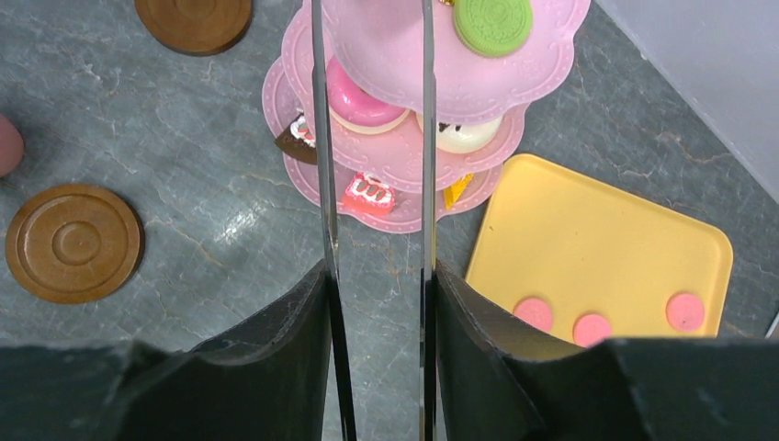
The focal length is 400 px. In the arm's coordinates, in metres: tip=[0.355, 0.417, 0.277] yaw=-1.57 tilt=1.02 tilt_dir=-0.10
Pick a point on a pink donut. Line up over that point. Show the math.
Pink donut: pixel (366, 115)
Spot straight below the gripper: (342, 270)
Error right in the image ≈ 0.008 m
Error up in the image ≈ 0.110 m
Image right, in the arm's axes = (cos(yaw), sin(yaw)) = (cos(-1.57), sin(-1.57)) = (0.001, -1.000)
Image up, in the arm's axes = (-sin(yaw), cos(yaw)) = (1.000, 0.001)
Move = error right × image right + error up × image up = 0.008 × (0.001, -1.000) + 0.110 × (1.000, 0.001) = (0.110, -0.008) m
Target = tip + move = (0.355, 0.417) + (0.110, -0.008) = (0.465, 0.409) m
Length of the move = √(0.110² + (-0.008)²) = 0.110 m
Lined up before moving (within 0.02 m)? 0.110 ≥ 0.02, so no
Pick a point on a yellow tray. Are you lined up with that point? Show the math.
Yellow tray: pixel (585, 250)
Spot straight below the gripper: (342, 270)
Error right in the image ≈ 0.271 m
Error up in the image ≈ 0.021 m
Image right, in the arm's axes = (cos(yaw), sin(yaw)) = (cos(-1.57), sin(-1.57)) = (0.001, -1.000)
Image up, in the arm's axes = (-sin(yaw), cos(yaw)) = (1.000, 0.001)
Move = error right × image right + error up × image up = 0.271 × (0.001, -1.000) + 0.021 × (1.000, 0.001) = (0.021, -0.271) m
Target = tip + move = (0.355, 0.417) + (0.021, -0.271) = (0.376, 0.146) m
Length of the move = √(0.021² + (-0.271)²) = 0.272 m
Lined up (within 0.02 m)? 0.272 ≥ 0.02, so no
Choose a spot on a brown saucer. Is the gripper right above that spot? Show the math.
Brown saucer: pixel (73, 239)
Spot straight below the gripper: (342, 270)
Error right in the image ≈ -0.245 m
Error up in the image ≈ 0.029 m
Image right, in the arm's axes = (cos(yaw), sin(yaw)) = (cos(-1.57), sin(-1.57)) = (0.001, -1.000)
Image up, in the arm's axes = (-sin(yaw), cos(yaw)) = (1.000, 0.001)
Move = error right × image right + error up × image up = -0.245 × (0.001, -1.000) + 0.029 × (1.000, 0.001) = (0.029, 0.245) m
Target = tip + move = (0.355, 0.417) + (0.029, 0.245) = (0.384, 0.662) m
Length of the move = √(0.029² + 0.245²) = 0.247 m
Lined up (within 0.02 m)? 0.247 ≥ 0.02, so no
